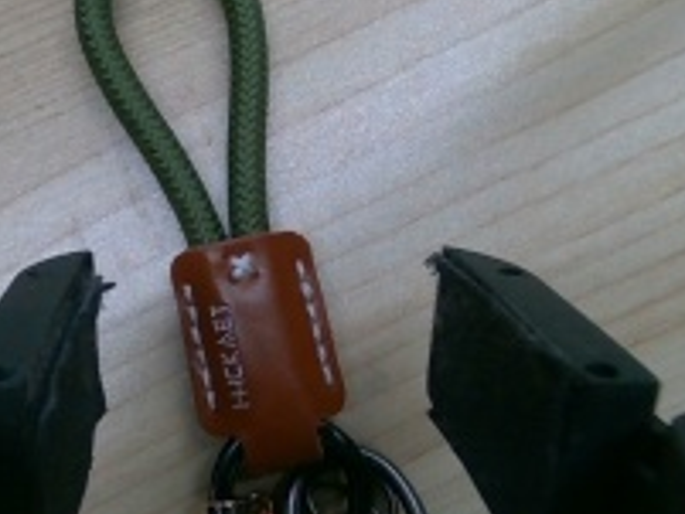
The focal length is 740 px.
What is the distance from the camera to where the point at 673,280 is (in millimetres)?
146

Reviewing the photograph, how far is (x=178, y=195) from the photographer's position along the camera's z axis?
0.431ft

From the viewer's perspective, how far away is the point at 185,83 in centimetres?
13.7

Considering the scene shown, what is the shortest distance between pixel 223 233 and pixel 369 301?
1.16 inches

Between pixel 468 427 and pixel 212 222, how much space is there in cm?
5.9

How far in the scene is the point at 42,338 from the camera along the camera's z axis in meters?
0.074

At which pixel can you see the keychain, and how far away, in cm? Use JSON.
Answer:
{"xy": [253, 345], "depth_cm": 12.3}

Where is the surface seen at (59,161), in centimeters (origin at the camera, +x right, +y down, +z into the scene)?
(-5.3, -1.8, 13.3)

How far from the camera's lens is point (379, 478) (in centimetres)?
13.0

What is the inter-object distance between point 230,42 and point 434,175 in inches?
1.78

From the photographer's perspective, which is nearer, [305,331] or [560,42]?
[305,331]

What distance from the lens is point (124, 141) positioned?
135 millimetres

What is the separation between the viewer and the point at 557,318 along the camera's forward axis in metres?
0.086

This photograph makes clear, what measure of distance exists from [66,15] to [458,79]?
0.075 m

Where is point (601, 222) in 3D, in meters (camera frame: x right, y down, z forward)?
(0.045, -0.006, 0.145)

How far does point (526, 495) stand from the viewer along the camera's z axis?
8.4 cm
